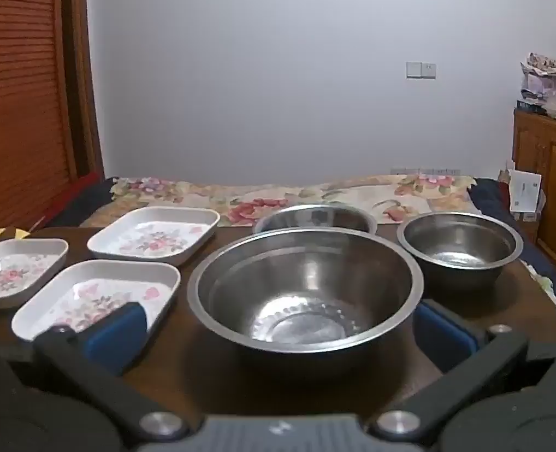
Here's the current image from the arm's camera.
**Question:** Looking from the camera, how much further away is the spot at pixel 94,108 than the spot at pixel 433,401? Report lengths in cm. Just the number.
**Answer:** 223

**Question:** I'm checking: the biggest bowl at 306,285 further than 20 cm from the camera? Write 1 for yes and 0 for no.
**Answer:** 1

**Question:** what depth is the spot at pixel 481,193 at
Report lengths in cm. Just the number.
**Answer:** 132

**Question:** Is the spot at pixel 385,70 at less than 500 cm from the camera? Write 1 for yes and 0 for no.
**Answer:** 1

**Question:** Estimate the distance that separates the biggest bowl at 306,285 and the spot at pixel 481,193. Report lengths in cm. Just the number.
**Answer:** 120

**Question:** the depth at the spot at pixel 476,46? Report lengths in cm. Just the number.
**Answer:** 191

**Question:** Could you estimate how far the spot at pixel 429,105 is from the camera? Report lengths in cm. Just the number.
**Answer:** 208

